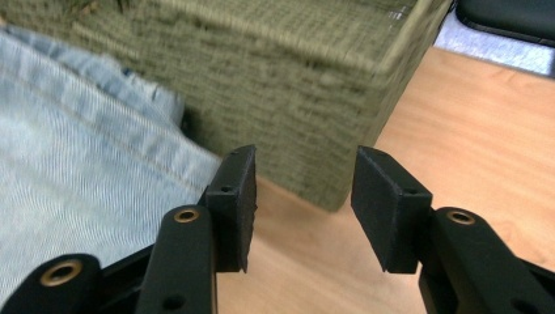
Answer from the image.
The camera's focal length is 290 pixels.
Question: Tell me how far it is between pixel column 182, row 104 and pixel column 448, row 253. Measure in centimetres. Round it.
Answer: Roughly 17 centimetres.

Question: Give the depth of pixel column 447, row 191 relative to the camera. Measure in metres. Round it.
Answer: Roughly 0.20 metres.

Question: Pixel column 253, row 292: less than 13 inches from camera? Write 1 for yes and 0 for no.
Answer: 1

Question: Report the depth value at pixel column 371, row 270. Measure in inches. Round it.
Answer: Roughly 7 inches.

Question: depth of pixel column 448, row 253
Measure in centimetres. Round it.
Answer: Roughly 6 centimetres.

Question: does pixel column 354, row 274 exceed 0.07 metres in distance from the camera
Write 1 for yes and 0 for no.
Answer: 1

